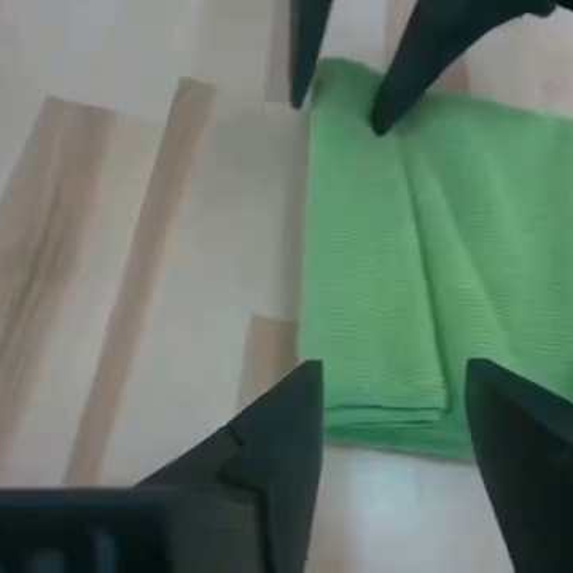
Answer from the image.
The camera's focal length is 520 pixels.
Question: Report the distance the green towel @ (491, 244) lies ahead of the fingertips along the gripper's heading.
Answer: 4.3 inches

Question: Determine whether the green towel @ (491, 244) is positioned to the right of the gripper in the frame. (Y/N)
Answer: Y

